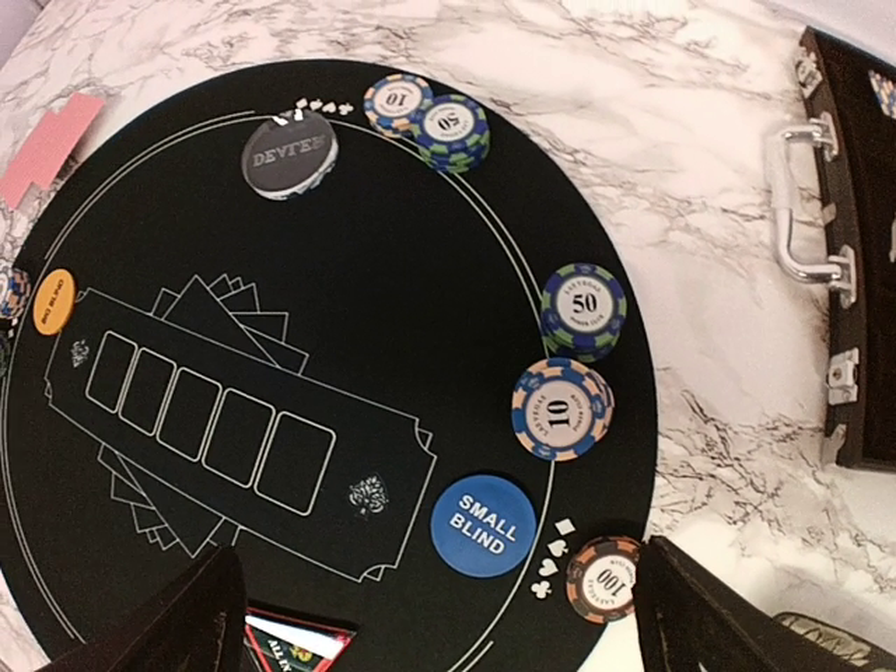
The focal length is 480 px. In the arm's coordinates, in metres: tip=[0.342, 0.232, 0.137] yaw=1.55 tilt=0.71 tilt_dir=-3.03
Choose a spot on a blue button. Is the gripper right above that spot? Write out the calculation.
Blue button: pixel (483, 517)
Where the gripper would land: (468, 510)
Gap right in the image ≈ 0.007 m
Gap up in the image ≈ -0.003 m
Image right, in the arm's axes = (cos(yaw), sin(yaw)) = (cos(1.55), sin(1.55)) = (0.021, 1.000)
Image up, in the arm's axes = (-sin(yaw), cos(yaw)) = (-1.000, 0.021)
Move = gap right × image right + gap up × image up = 0.007 × (0.021, 1.000) + (-0.003) × (-1.000, 0.021) = (0.003, 0.007) m
New position = tip + move = (0.342, 0.232) + (0.003, 0.007) = (0.345, 0.239) m
Distance to move = √(0.003² + 0.007²) = 0.008 m
Lined up (within 0.02 m)? 0.008 < 0.02, so yes
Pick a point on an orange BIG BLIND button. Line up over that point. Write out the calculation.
Orange BIG BLIND button: pixel (53, 301)
Where the gripper would land: (468, 510)
Gap right in the image ≈ -0.291 m
Gap up in the image ≈ 0.119 m
Image right, in the arm's axes = (cos(yaw), sin(yaw)) = (cos(1.55), sin(1.55)) = (0.021, 1.000)
Image up, in the arm's axes = (-sin(yaw), cos(yaw)) = (-1.000, 0.021)
Move = gap right × image right + gap up × image up = -0.291 × (0.021, 1.000) + 0.119 × (-1.000, 0.021) = (-0.125, -0.289) m
New position = tip + move = (0.342, 0.232) + (-0.125, -0.289) = (0.217, -0.057) m
Distance to move = √((-0.125)² + (-0.289)²) = 0.315 m
Already lined up (within 0.02 m)? 0.315 ≥ 0.02, so no
